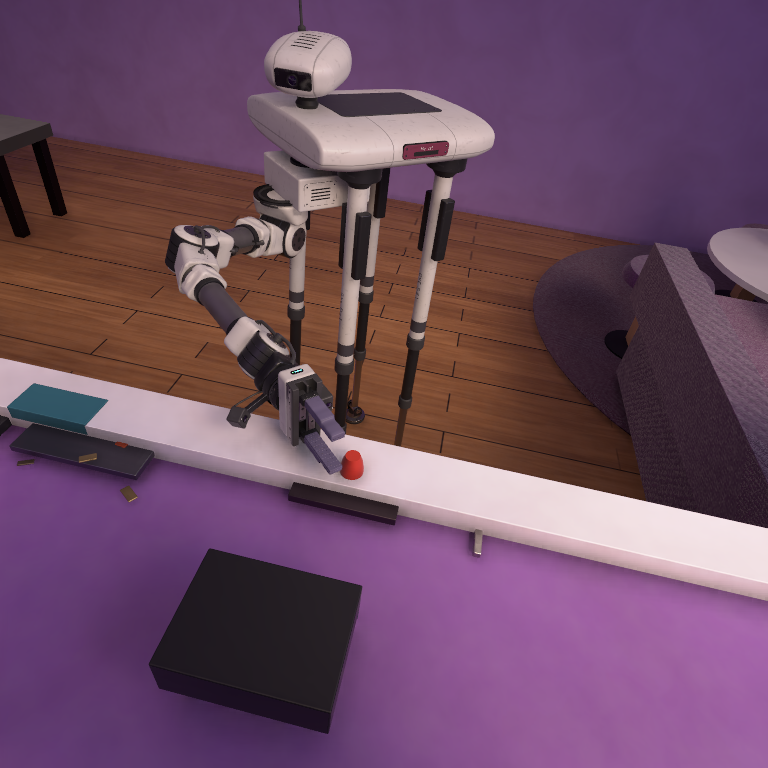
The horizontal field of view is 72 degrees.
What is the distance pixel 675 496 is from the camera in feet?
5.989

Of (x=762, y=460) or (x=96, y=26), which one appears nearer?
(x=762, y=460)

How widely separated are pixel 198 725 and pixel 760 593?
0.739 meters

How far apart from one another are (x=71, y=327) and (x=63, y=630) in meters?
2.317

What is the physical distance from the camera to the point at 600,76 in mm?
3459

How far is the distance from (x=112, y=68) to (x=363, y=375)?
3.444 m

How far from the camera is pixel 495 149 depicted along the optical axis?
385.9cm

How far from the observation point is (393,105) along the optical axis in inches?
51.43

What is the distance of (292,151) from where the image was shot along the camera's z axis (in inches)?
46.93

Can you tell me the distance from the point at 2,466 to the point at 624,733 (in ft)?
2.911

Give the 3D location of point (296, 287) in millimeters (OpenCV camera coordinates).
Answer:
(-278, -307, 1678)

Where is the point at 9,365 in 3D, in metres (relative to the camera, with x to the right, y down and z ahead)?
(-0.621, -0.031, 0.874)

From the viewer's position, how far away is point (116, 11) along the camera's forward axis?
3.783m

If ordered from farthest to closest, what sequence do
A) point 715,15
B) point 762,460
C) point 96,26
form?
1. point 96,26
2. point 715,15
3. point 762,460

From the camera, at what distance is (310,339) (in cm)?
268.3

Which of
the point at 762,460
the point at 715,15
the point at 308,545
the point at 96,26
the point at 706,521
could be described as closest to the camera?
the point at 308,545

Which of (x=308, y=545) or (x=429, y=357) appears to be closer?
(x=308, y=545)

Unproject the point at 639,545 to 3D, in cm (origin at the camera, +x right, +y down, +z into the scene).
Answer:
(35.7, 22.6, 73.7)

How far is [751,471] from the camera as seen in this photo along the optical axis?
4.285 ft

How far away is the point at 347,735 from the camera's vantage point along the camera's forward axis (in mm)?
560

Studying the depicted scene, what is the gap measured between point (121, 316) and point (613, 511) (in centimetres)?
256.4

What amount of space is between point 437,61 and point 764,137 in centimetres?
222.8

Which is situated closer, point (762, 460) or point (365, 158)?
point (365, 158)
